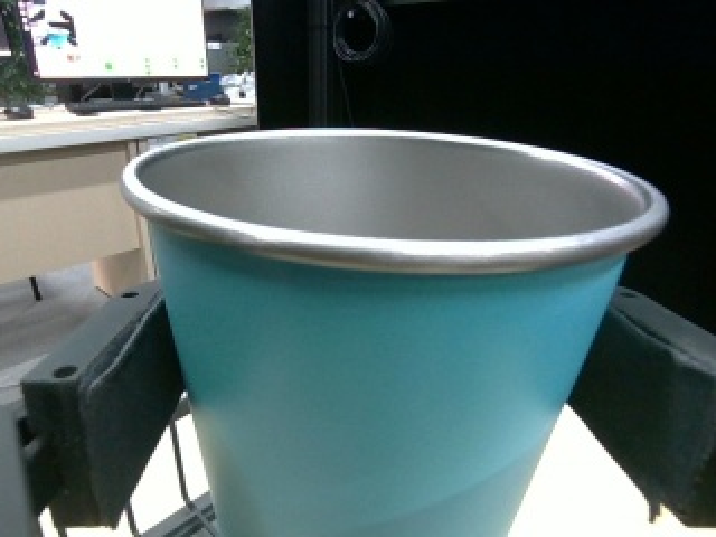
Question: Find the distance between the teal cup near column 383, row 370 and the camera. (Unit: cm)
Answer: Approximately 5.7 cm

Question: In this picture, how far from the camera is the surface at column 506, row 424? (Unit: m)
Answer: Approximately 0.066 m

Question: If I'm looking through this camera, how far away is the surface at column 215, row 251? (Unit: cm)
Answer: Approximately 5.6 cm

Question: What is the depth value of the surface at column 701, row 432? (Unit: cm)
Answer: Approximately 6.8 cm

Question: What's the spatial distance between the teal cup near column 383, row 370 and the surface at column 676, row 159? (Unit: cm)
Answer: Approximately 103.5 cm

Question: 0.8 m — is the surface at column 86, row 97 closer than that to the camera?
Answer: No

